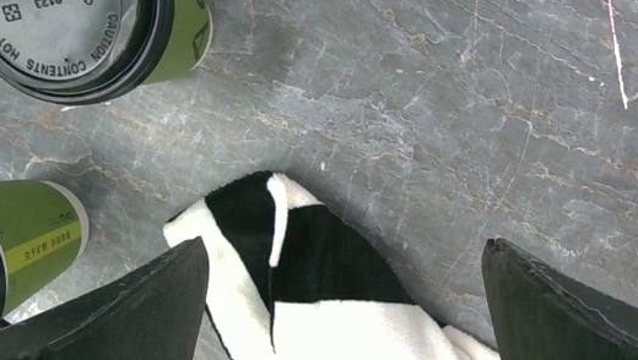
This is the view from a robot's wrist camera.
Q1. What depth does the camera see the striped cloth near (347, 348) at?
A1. about 30.4 cm

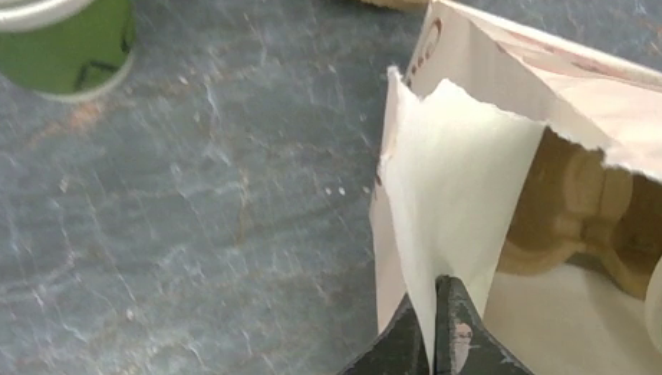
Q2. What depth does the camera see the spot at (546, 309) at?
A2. about 29.1 cm

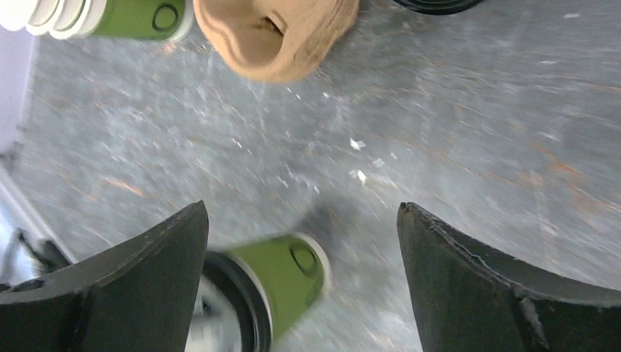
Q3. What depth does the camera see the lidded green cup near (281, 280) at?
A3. about 26.5 cm

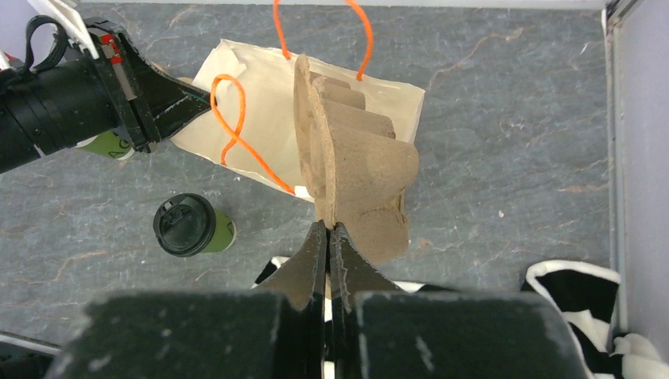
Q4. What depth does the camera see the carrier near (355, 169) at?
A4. about 14.0 cm

